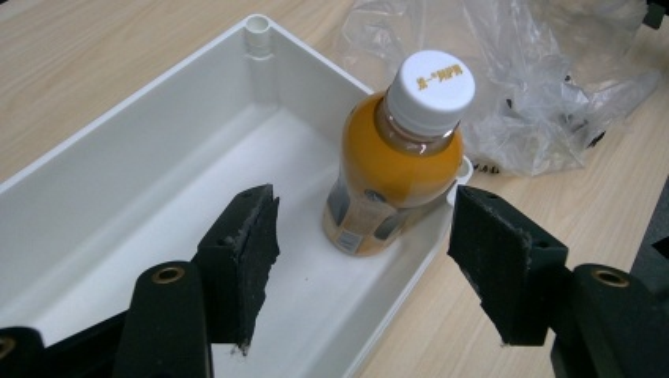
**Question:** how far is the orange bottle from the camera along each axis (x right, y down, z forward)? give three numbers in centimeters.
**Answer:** [3.0, -1.5, 14.4]

